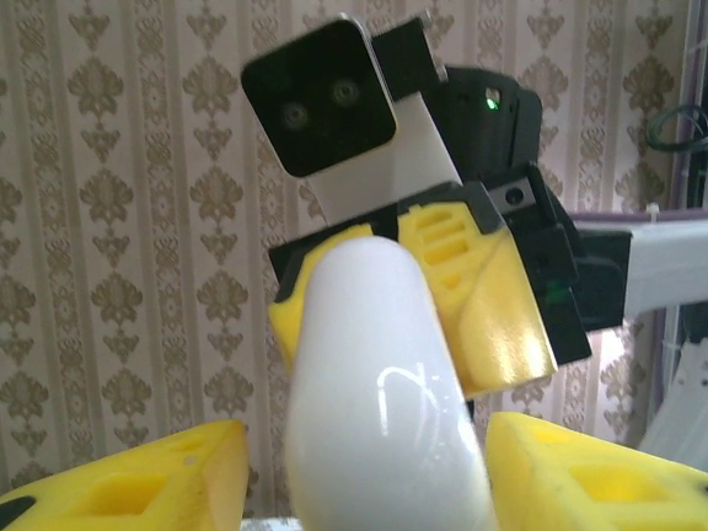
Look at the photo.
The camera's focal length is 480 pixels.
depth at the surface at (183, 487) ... 6.8 cm
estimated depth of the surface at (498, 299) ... 9.9 cm
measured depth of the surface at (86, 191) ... 61.3 cm
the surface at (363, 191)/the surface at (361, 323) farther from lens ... The surface at (363, 191)
